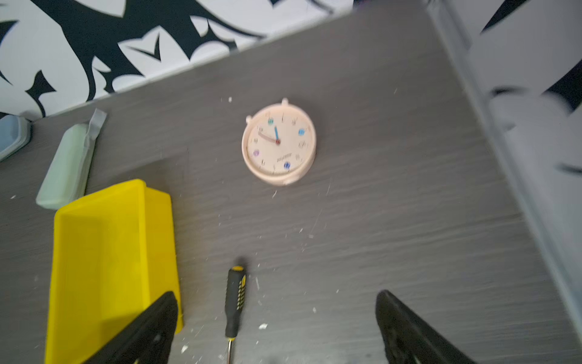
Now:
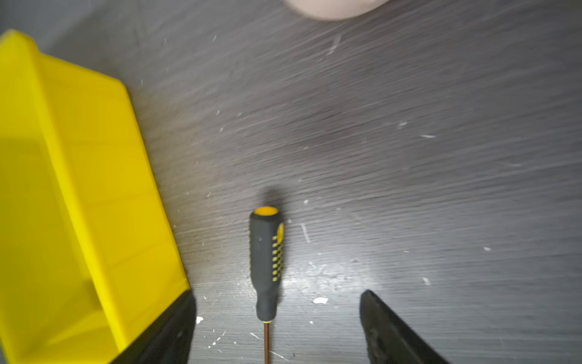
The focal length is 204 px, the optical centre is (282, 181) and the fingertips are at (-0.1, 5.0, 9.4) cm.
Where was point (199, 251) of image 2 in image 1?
[194, 295]
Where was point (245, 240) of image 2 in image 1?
[223, 288]
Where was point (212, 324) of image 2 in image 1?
[193, 351]
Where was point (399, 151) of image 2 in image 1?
[300, 242]
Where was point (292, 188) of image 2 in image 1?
[252, 257]
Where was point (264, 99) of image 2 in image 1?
[242, 212]
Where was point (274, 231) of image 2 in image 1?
[240, 278]
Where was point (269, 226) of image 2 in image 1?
[238, 276]
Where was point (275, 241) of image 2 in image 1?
[240, 284]
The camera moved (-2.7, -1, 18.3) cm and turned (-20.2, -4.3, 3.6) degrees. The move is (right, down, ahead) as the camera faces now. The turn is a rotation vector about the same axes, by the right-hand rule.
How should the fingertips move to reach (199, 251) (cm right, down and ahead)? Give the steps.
In image 1: (194, 295)
Lens distortion: small, but non-square pixels can throw off triangulation
Depth ~ 20.7 cm
Right of the camera ~ -8.4 cm
Down from the camera ~ 6.6 cm
Offset = (right, down, depth) - fingertips = (-8.4, 6.6, 20.7) - (-0.1, 5.0, 9.4) = (-8.3, 1.6, 11.3) cm
Would the fingertips close on that exact spot? no
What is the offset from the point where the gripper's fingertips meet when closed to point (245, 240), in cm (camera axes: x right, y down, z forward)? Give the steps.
In image 1: (223, 288)
Lens distortion: small, but non-square pixels can throw off triangulation
Depth ~ 18.8 cm
Right of the camera ~ -3.4 cm
Down from the camera ~ 5.0 cm
Offset = (right, down, depth) - fingertips = (-3.4, 5.0, 18.8) - (-0.1, 5.0, 9.4) = (-3.3, 0.0, 9.4) cm
Would the fingertips close on that exact spot? no
